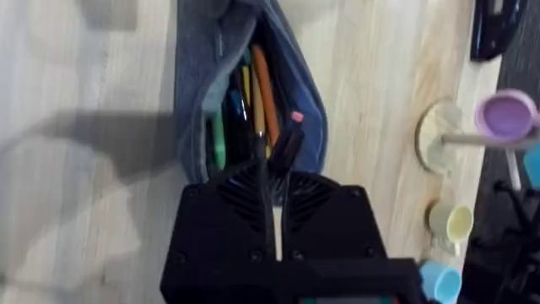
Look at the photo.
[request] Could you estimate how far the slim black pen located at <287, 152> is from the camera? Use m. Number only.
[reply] 0.189
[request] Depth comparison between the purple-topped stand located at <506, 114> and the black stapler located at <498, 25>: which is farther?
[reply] black stapler
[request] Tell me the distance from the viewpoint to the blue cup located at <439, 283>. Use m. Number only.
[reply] 0.441
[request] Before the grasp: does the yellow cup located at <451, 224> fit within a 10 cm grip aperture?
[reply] Yes
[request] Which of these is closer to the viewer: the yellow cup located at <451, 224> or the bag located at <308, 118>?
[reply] bag
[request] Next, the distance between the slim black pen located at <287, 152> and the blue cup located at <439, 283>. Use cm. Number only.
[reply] 39.1
